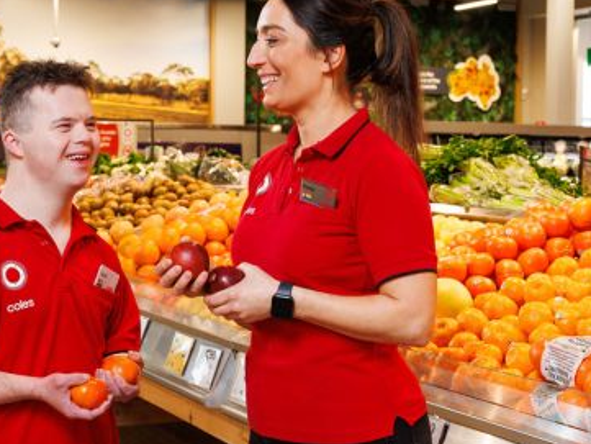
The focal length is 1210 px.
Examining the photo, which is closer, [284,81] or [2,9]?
[284,81]

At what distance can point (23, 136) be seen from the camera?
78.9 inches

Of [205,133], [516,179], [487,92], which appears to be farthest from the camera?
[487,92]

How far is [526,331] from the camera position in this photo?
294cm

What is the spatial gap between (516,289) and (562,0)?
12.6 meters

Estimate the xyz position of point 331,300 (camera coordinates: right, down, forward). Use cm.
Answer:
(5, 12, 179)

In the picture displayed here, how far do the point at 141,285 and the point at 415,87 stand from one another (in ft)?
7.40

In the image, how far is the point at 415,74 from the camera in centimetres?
201

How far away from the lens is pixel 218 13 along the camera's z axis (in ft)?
60.0

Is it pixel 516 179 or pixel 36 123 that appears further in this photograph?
pixel 516 179

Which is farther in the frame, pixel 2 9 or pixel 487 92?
pixel 487 92

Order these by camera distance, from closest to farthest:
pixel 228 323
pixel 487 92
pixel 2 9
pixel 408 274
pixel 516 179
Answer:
pixel 408 274 < pixel 228 323 < pixel 516 179 < pixel 2 9 < pixel 487 92

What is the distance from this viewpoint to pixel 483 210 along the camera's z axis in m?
4.31

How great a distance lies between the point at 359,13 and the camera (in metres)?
1.94

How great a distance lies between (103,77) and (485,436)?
15.9 m

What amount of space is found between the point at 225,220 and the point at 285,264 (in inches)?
98.2

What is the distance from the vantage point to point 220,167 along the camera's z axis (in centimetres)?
666

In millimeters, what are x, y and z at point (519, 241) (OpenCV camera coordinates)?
(636, 57, 3491)

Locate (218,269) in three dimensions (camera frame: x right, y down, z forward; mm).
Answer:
(-119, 74, 1878)

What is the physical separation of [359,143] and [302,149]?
11 centimetres

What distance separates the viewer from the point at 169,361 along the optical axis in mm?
3545

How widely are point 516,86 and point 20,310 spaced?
65.4ft

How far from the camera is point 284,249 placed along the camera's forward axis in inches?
74.3
